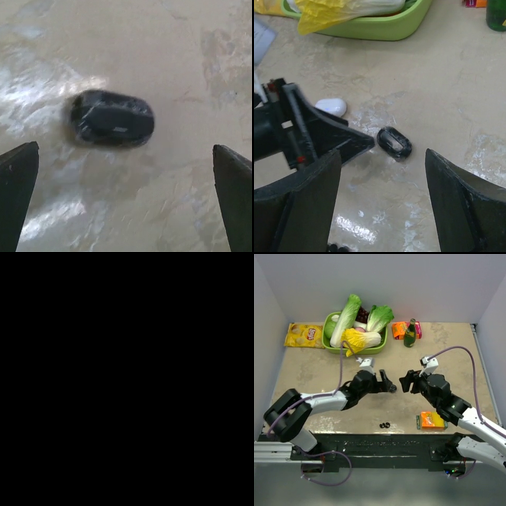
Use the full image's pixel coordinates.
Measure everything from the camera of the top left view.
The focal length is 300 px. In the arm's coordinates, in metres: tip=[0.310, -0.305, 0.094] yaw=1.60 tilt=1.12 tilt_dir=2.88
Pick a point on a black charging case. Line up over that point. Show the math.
Black charging case: pixel (113, 119)
Spot straight below the gripper: (73, 154)
Error right in the image: about 0.019 m
Error up in the image: about 0.023 m
Image right, in the arm's axes = (cos(yaw), sin(yaw)) = (cos(1.60), sin(1.60)) = (-0.029, 1.000)
Image up, in the arm's axes = (-sin(yaw), cos(yaw)) = (-1.000, -0.029)
Move = error right * image right + error up * image up = 0.019 * (-0.029, 1.000) + 0.023 * (-1.000, -0.029) = (-0.024, 0.018) m
New position = tip + move = (0.310, -0.305) + (-0.024, 0.018) = (0.286, -0.287) m
Distance to move = sqrt((-0.024)^2 + 0.018^2) = 0.030 m
Lined up to begin with (within 0.02 m)? 0.030 >= 0.02, so no
